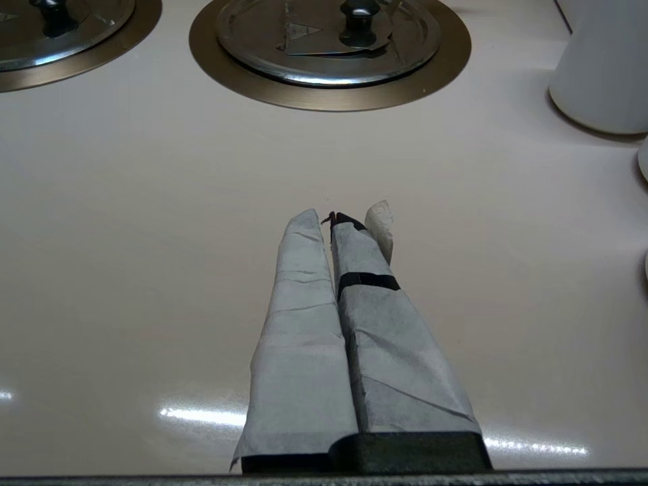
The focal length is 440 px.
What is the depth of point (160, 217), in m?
0.300
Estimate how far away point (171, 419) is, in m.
0.222
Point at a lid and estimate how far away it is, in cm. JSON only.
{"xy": [316, 42], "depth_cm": 43.0}
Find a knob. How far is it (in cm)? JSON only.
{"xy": [62, 24], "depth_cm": 46.0}
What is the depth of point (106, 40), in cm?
44.9
